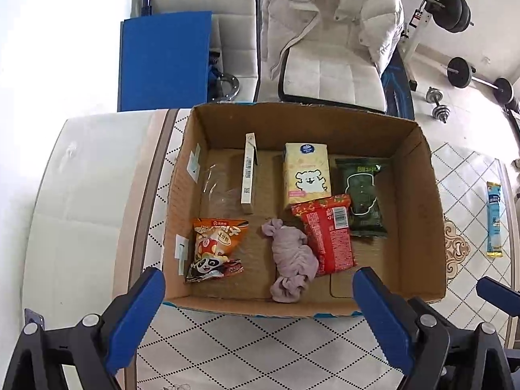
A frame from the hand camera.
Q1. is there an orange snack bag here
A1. Yep.

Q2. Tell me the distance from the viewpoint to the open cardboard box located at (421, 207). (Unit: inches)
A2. 11.8 in.

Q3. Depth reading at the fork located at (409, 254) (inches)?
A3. The camera can't see the fork from here.

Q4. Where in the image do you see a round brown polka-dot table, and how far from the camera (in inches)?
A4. I can't see the round brown polka-dot table here.

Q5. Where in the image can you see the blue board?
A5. (164, 60)

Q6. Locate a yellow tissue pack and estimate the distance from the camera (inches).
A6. (308, 173), 13.5 in

